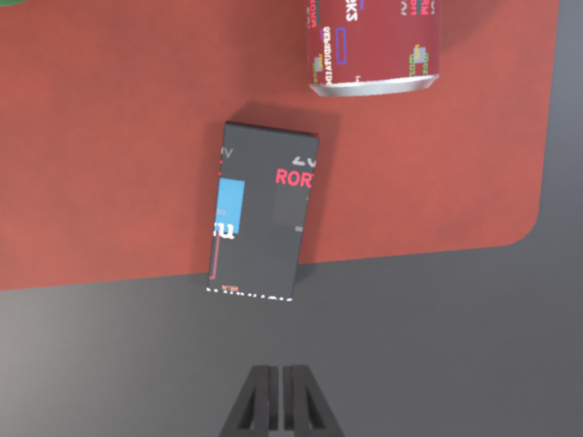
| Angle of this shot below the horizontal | 71° |
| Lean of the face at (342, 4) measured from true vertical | 57° |
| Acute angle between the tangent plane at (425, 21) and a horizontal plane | 35° |
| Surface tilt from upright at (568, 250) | 90° |
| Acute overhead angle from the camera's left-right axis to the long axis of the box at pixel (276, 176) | 81° |
